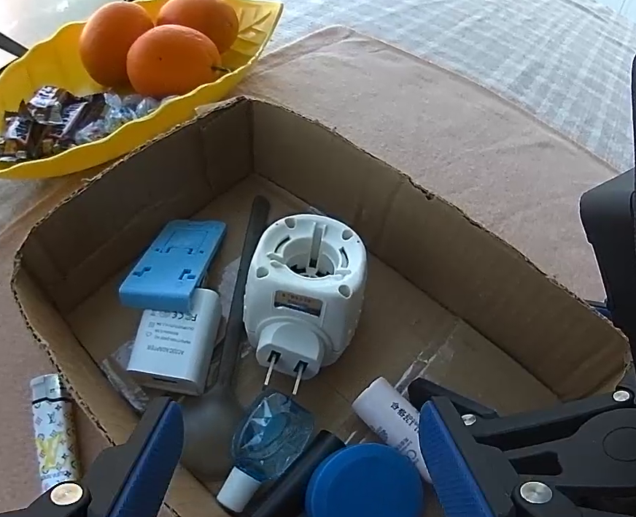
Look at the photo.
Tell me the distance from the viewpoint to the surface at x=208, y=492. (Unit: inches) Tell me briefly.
About 6.9 in.
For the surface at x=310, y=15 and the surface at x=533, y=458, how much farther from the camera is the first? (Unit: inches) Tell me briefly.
by 13.5 in
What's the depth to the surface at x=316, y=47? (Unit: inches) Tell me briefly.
Maybe 16.1 in.
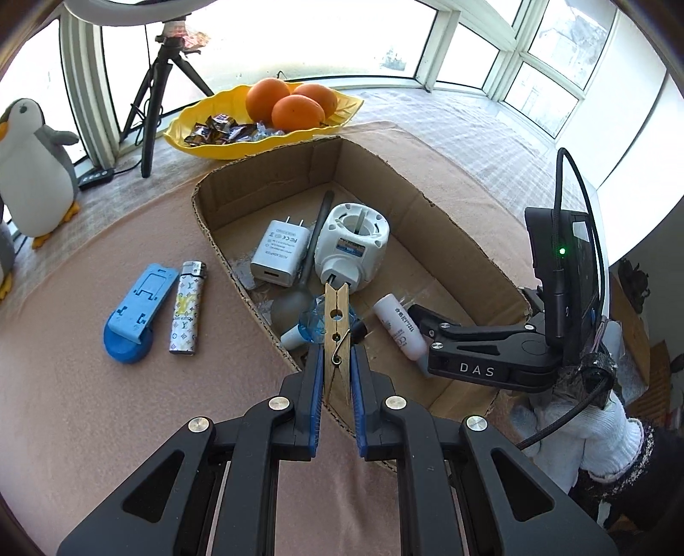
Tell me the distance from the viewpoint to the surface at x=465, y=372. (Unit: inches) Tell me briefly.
About 5.3 in.
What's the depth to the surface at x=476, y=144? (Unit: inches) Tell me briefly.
Maybe 18.9 in.
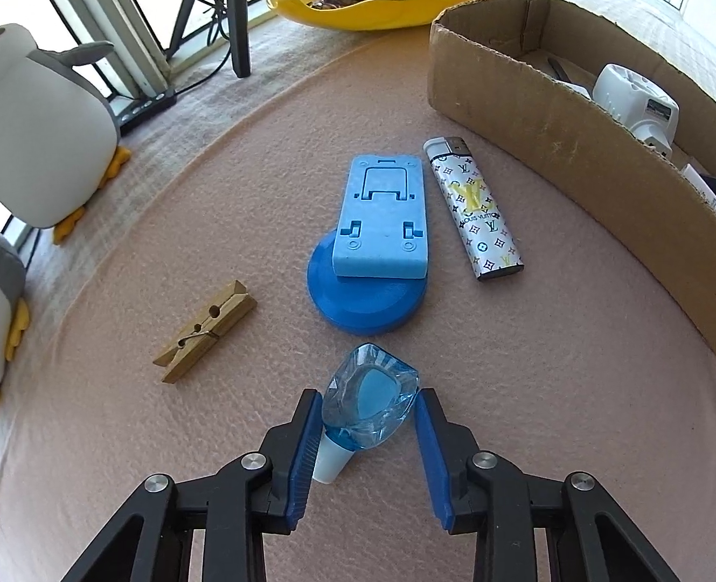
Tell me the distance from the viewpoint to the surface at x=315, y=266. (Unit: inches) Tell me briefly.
About 5.3 in.
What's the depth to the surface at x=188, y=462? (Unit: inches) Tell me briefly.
Maybe 4.9 in.
